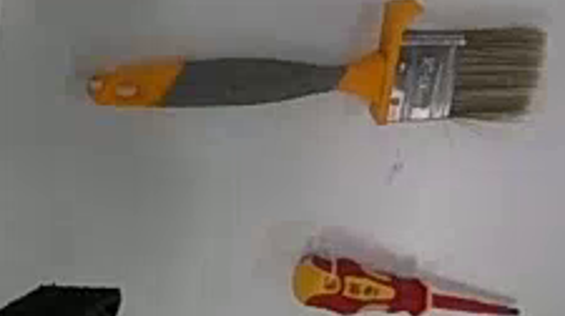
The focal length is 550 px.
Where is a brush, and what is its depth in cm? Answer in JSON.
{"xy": [460, 73], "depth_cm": 28.1}
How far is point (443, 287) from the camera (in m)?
0.40
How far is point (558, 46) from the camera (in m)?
0.30
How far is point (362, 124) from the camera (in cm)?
30.1
